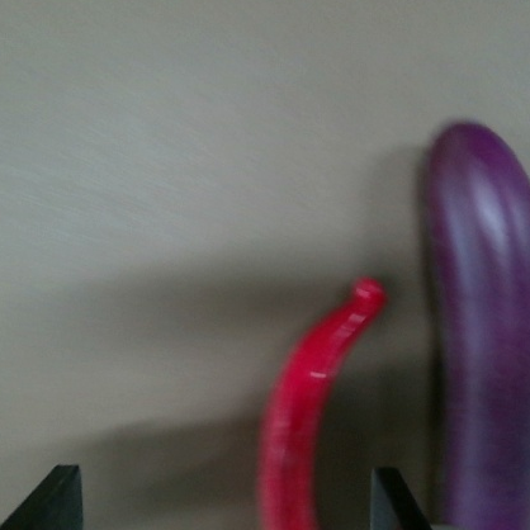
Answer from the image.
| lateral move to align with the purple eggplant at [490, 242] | right 8 cm |
